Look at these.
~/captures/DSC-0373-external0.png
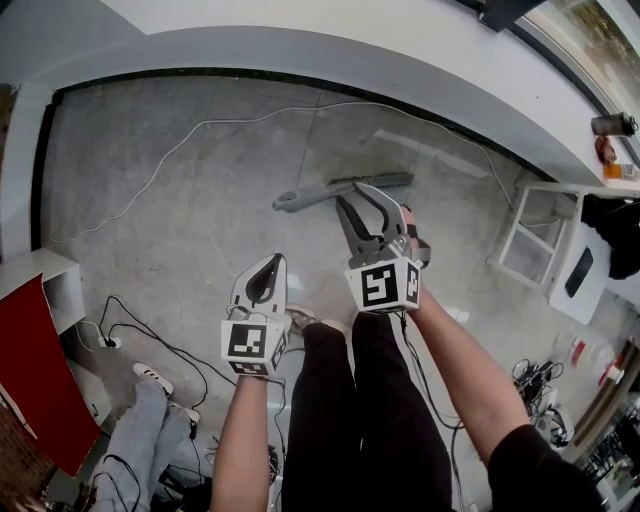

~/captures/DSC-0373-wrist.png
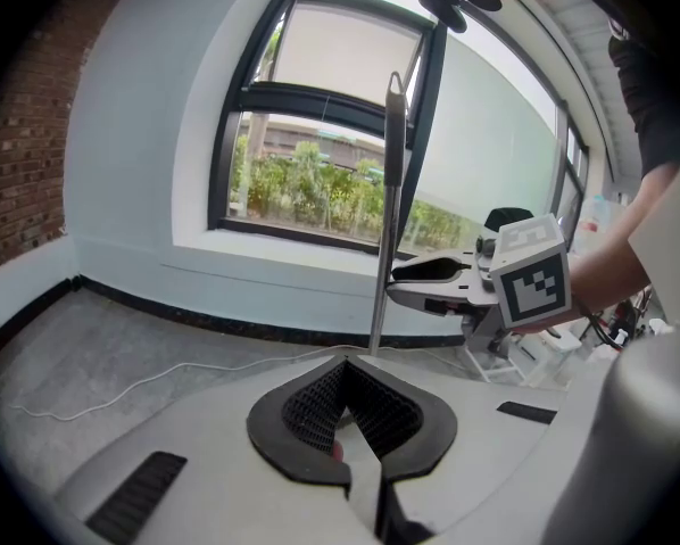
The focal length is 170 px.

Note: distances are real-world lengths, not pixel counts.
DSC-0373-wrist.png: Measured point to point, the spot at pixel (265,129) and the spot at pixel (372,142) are 53.6 cm apart.
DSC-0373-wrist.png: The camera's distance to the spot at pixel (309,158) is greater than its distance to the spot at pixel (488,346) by 60.1 cm.
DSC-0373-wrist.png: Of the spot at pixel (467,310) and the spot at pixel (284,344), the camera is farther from the spot at pixel (284,344).
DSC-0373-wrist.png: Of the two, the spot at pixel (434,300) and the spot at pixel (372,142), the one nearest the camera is the spot at pixel (434,300).
